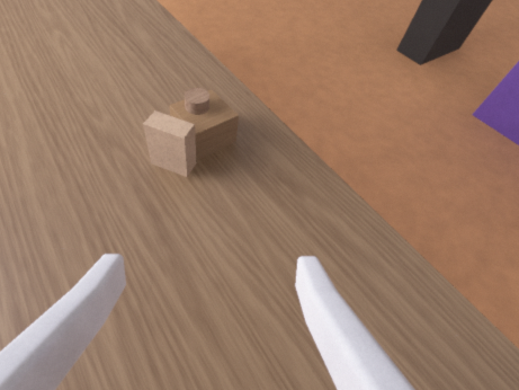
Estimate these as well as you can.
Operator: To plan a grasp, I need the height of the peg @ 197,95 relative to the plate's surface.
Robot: Roughly 2.2 centimetres
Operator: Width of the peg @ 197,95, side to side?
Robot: Roughly 3.9 centimetres
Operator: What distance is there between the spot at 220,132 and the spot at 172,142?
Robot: Roughly 9.0 centimetres
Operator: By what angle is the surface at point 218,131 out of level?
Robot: Roughly 89 deg
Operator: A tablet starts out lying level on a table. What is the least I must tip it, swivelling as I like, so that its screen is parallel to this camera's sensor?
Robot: Roughly 36 deg
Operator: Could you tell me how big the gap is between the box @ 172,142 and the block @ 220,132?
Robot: Roughly 0.6 centimetres
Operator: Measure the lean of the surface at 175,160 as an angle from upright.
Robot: Roughly 0 deg
